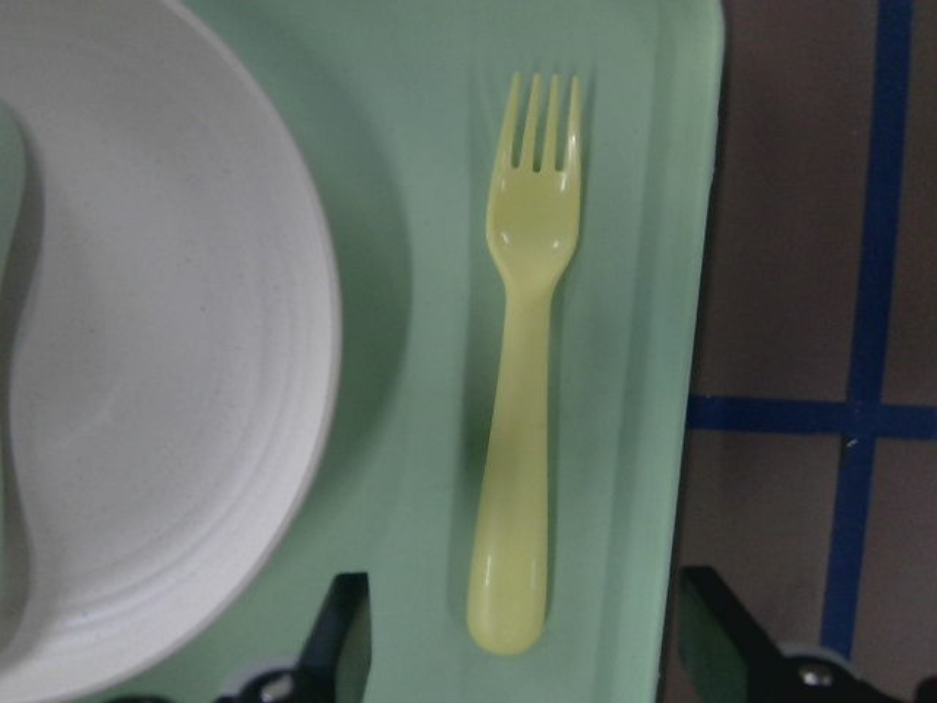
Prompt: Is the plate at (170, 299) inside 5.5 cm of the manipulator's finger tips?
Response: No

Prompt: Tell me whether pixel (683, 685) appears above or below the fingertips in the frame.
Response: Below

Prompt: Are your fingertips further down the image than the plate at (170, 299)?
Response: Yes

